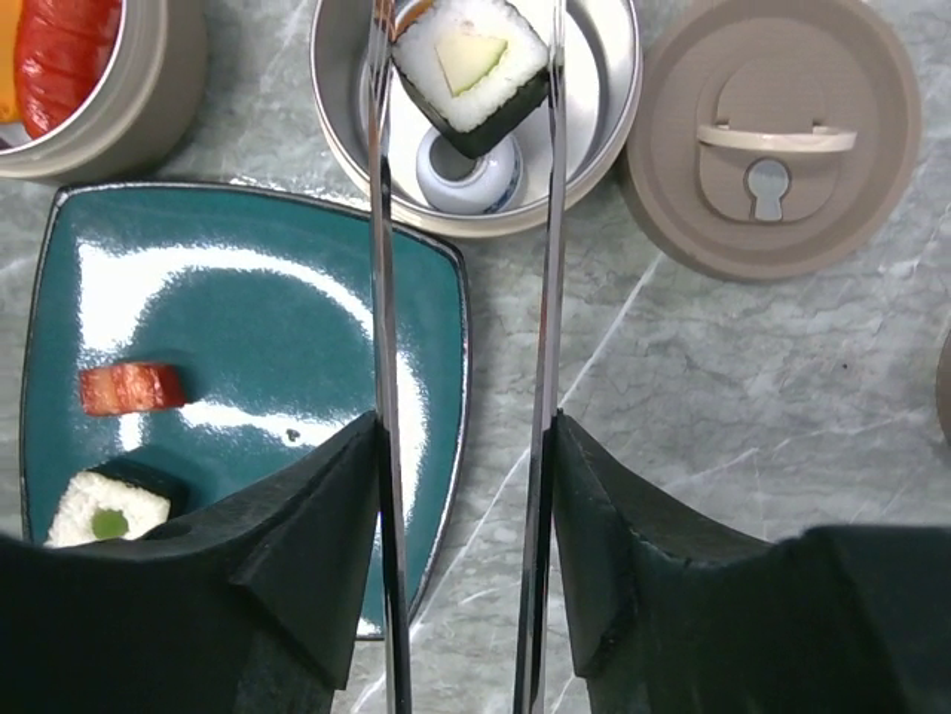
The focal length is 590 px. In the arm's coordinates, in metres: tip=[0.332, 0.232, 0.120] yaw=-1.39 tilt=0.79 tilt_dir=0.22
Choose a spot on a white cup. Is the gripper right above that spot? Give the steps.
White cup: pixel (456, 185)
Where the gripper would land: (489, 373)
Error right in the image ≈ -0.010 m
Error up in the image ≈ 0.073 m
Image right, in the arm's axes = (cos(yaw), sin(yaw)) = (cos(-1.39), sin(-1.39)) = (0.180, -0.984)
Image up, in the arm's axes = (-sin(yaw), cos(yaw)) = (0.984, 0.180)
Move = error right × image right + error up × image up = -0.010 × (0.180, -0.984) + 0.073 × (0.984, 0.180) = (0.070, 0.023) m
New position = tip + move = (0.332, 0.232) + (0.070, 0.023) = (0.402, 0.255) m
Length of the move = √(0.070² + 0.023²) = 0.074 m
Lined up (within 0.02 m)? 0.074 ≥ 0.02, so no
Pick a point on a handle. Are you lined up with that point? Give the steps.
Handle: pixel (826, 140)
Where the gripper would land: (489, 373)
Error right in the image ≈ 0.121 m
Error up in the image ≈ 0.088 m
Image right, in the arm's axes = (cos(yaw), sin(yaw)) = (cos(-1.39), sin(-1.39)) = (0.180, -0.984)
Image up, in the arm's axes = (-sin(yaw), cos(yaw)) = (0.984, 0.180)
Move = error right × image right + error up × image up = 0.121 × (0.180, -0.984) + 0.088 × (0.984, 0.180) = (0.108, -0.103) m
New position = tip + move = (0.332, 0.232) + (0.108, -0.103) = (0.440, 0.129) m
Length of the move = √(0.108² + (-0.103)²) = 0.149 m
Lined up (within 0.02 m)? 0.149 ≥ 0.02, so no
